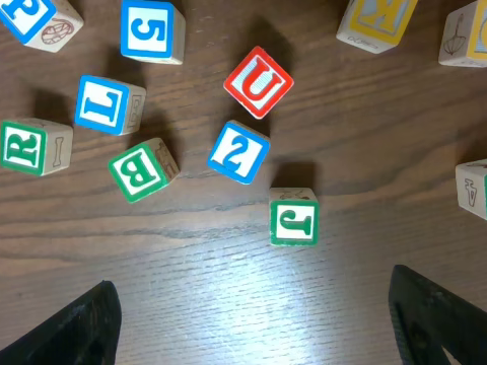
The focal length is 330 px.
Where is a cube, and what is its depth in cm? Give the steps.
Position in the image: (259, 82)
Edges: (239, 102), (277, 64)
Size in the image = √((277 − 239)² + (102 − 64)²) = 54 px
Physical size ≈ 3.0 cm
Depth = focal length × physical size / size in the image = 330 × 3.0 / 54 = 18.3 cm
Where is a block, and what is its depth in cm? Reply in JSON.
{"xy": [486, 31], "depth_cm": 17.6}
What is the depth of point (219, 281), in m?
0.252
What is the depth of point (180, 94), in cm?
22.2
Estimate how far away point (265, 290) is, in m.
0.252
